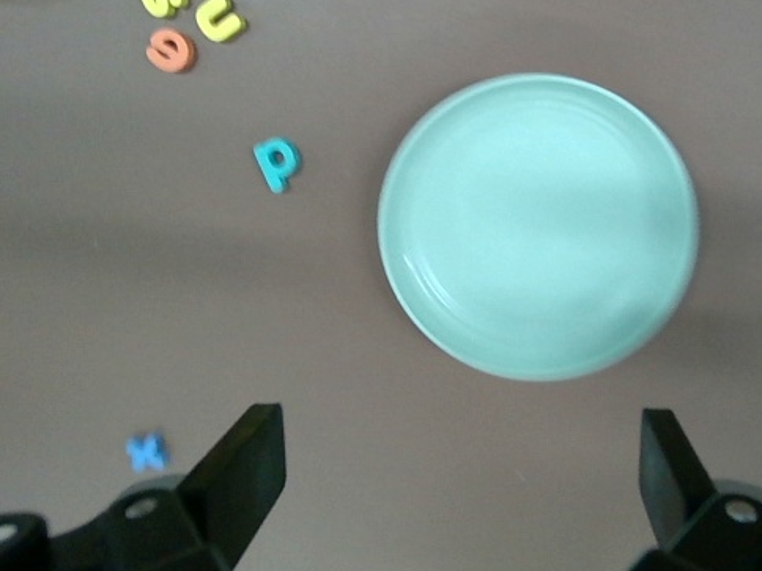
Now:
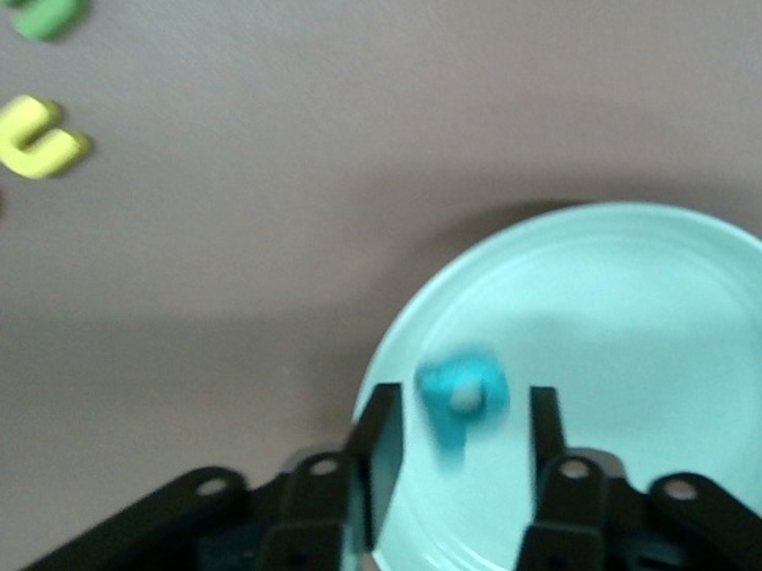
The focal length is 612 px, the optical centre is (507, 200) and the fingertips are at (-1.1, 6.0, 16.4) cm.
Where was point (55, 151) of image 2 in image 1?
[229, 26]
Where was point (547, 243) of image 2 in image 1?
[508, 102]
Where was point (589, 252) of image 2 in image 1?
[535, 112]
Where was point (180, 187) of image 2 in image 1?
[294, 53]
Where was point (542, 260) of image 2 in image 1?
[505, 114]
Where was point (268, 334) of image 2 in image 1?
[338, 146]
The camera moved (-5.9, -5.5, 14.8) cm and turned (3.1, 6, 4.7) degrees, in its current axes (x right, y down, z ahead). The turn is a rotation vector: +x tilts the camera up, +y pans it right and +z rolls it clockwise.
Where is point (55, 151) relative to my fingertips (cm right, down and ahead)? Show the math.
Match in image 1: (229, 26)
Lens distortion: small
Without the rotation = (229, 26) rotated by (-3.1, -6, -4.7) degrees = (139, 79)
Parallax in x = 139 − 55 = 84 px
Pixels from centre = 139 − 507 = -368 px
Depth = (focal length × move right − pixels from centre × move ahead) / parallax = (612 × (-5.9) − (-368) × 14.8) / 84 = (-3610.8 − (-5446.4)) / 84 = 1835.6 / 84 = 21.9 cm
Right of the camera ≈ -16.4 cm
Down from the camera ≈ -1.8 cm
From the fingertips = (right, down, depth) − fingertips = (-16.4, -1.8, 21.9) − (-1.1, 6.0, 16.4) = (-15.3, -7.8, 5.5) cm
If I closed now, would that point be between the fingertips? no
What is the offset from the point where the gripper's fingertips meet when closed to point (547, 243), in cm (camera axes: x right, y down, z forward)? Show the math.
Match in image 1: (508, 102)
Lens distortion: small
Without the rotation = (508, 102) rotated by (-3.1, -6, -4.7) degrees = (437, 138)
Parallax in x = 437 − 547 = -110 px
Pixels from centre = 437 − 507 = -70 px
Depth = (focal length × move right − pixels from centre × move ahead) / parallax = (612 × (-5.9) − (-70) × 14.8) / (-110) = (-3610.8 − (-1036)) / (-110) = -2574.8 / (-110) = 23.4 cm
Right of the camera = (x − centre x) × depth / focal length = (547 − 507) × 23.4 / 612 = 1.5 cm
Down from the camera = (y − centre y) × depth / focal length = (243 − 200) × 23.4 / 612 = 1.6 cm
From the fingertips = (right, down, depth) − fingertips = (1.5, 1.6, 23.4) − (-1.1, 6.0, 16.4) = (2.6, -4.4, 7.0) cm
If I closed now, would that point be between the fingertips? no
